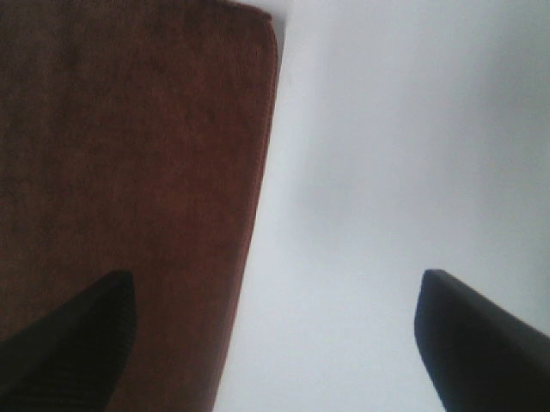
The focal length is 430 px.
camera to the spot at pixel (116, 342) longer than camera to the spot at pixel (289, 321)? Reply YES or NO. NO
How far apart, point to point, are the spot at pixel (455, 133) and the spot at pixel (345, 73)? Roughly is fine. 71 millimetres
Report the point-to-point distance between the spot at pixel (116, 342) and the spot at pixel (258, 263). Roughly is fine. 170 millimetres
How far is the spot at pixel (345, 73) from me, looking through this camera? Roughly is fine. 246 millimetres
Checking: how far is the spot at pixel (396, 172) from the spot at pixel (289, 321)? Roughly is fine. 115 millimetres
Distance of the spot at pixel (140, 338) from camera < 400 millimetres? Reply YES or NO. YES
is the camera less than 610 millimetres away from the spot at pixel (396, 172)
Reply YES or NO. YES
